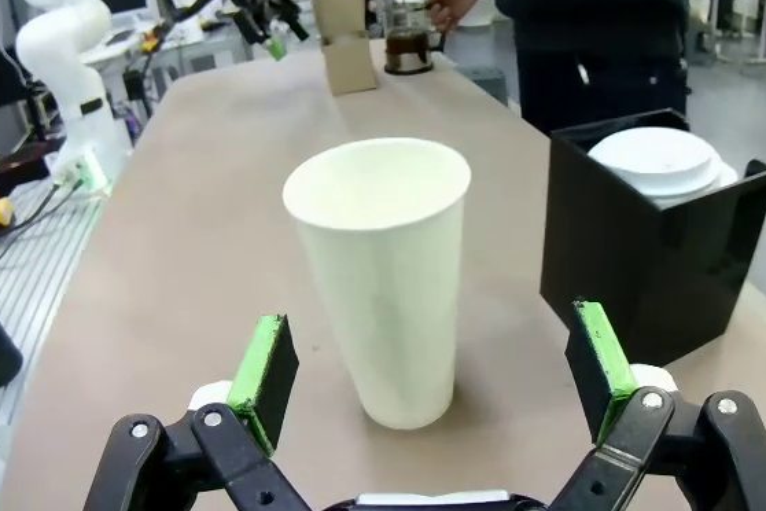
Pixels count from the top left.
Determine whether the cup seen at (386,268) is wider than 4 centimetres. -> yes
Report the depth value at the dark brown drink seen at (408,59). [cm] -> Roughly 93.4 centimetres from the viewpoint.
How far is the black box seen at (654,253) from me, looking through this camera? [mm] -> Roughly 245 millimetres from the viewpoint.
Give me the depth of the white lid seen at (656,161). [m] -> It's roughly 0.271 metres from the lens.
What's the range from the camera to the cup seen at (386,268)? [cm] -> Looks like 20.9 centimetres.
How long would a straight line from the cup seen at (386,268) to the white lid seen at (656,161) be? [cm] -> roughly 17.2 centimetres
